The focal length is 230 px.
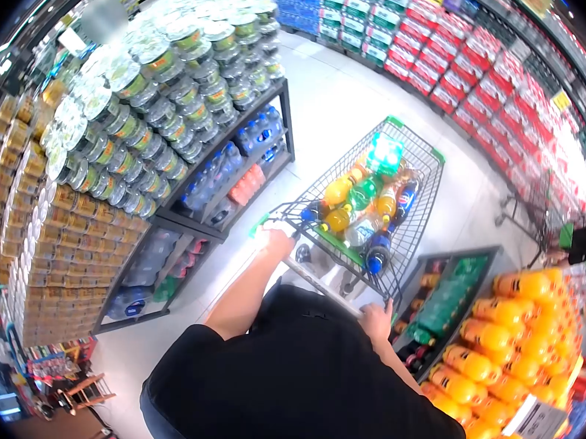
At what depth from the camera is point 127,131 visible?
44.9 centimetres

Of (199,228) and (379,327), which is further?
(199,228)

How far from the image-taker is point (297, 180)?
1700 mm

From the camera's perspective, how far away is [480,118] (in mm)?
1361

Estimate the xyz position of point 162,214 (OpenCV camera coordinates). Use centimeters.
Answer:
(-54.1, -2.3, 83.1)

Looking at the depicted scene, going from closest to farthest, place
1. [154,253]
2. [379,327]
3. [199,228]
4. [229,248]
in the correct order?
[379,327]
[154,253]
[199,228]
[229,248]

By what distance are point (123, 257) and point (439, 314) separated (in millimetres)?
1442

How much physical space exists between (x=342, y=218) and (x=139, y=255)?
915mm

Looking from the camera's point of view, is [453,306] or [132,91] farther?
[453,306]

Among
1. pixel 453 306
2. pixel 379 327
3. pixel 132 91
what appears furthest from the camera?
pixel 453 306

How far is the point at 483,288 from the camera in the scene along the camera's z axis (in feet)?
2.244

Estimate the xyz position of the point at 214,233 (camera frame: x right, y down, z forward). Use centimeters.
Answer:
(-52.6, 9.3, 145.8)

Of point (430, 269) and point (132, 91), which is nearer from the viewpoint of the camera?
point (132, 91)

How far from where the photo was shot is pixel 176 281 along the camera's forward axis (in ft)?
4.807

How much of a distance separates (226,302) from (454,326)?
93.3 cm

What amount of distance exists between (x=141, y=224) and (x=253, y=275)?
0.527 m

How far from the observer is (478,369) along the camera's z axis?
1.417 ft

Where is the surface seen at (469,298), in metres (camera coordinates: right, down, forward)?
(0.795, 0.347, 0.751)

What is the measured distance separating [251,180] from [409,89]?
5.807 ft

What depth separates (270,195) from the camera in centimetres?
167.4

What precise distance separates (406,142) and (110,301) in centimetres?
163.9

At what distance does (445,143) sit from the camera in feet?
5.590

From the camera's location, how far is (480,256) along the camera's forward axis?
33.32 inches
